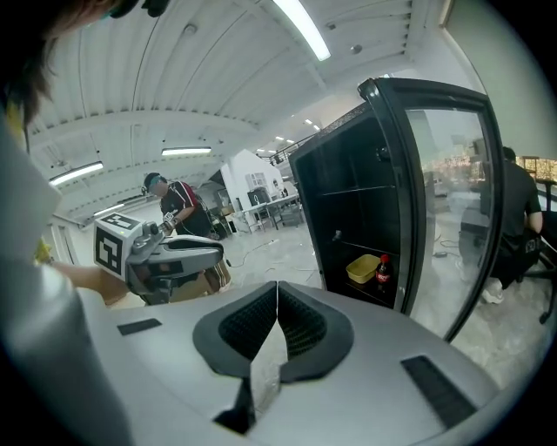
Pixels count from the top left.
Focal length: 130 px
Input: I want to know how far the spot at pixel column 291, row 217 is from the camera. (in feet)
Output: 9.5 ft
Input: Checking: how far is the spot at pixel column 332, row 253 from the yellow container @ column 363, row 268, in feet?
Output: 0.5 ft
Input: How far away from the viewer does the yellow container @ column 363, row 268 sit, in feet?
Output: 1.6 ft
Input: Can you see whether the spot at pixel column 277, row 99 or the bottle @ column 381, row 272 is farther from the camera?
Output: The spot at pixel column 277, row 99
